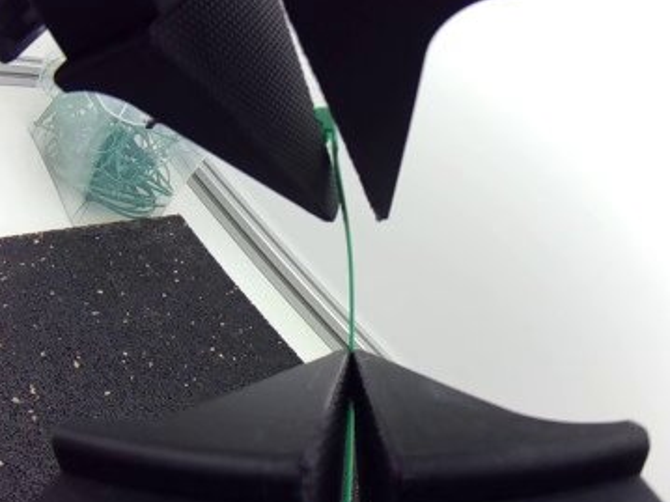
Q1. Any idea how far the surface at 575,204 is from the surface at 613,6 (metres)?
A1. 0.268

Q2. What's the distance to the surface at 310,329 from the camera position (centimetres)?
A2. 58.0

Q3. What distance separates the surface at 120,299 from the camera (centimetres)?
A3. 38.6

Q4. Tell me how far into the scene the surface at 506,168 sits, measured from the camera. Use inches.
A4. 19.1

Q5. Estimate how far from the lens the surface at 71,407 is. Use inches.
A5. 10.6

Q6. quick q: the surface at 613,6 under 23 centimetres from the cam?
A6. Nope.

